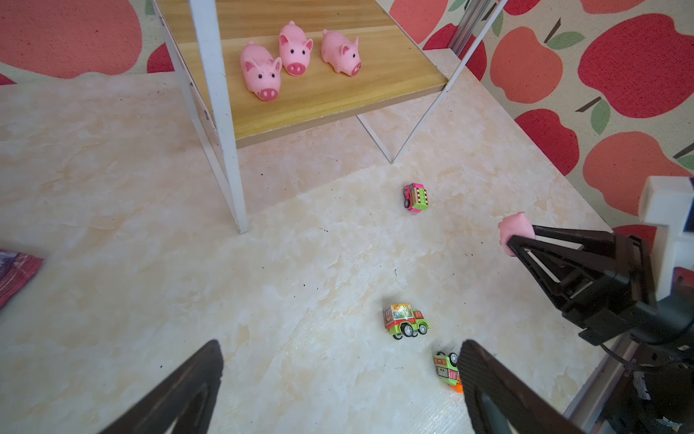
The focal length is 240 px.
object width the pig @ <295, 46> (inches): 1.2
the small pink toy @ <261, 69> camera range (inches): 8.1
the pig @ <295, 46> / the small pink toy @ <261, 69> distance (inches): 1.9
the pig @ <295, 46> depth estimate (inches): 9.1
